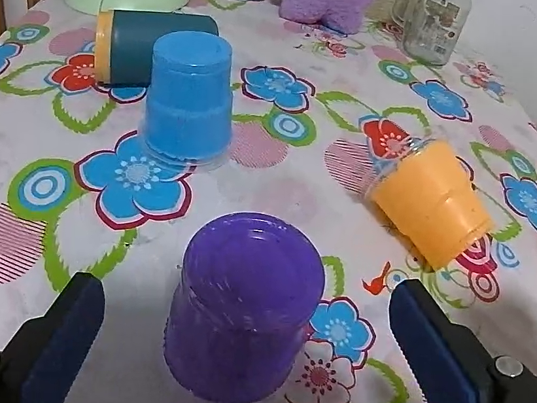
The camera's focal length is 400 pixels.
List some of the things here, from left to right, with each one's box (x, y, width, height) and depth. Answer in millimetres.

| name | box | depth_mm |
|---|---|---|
| dark teal cylinder | [94, 10, 124, 76] | 316 |
| blue plastic cup | [143, 31, 89, 134] | 258 |
| orange plastic cup | [365, 139, 128, 131] | 237 |

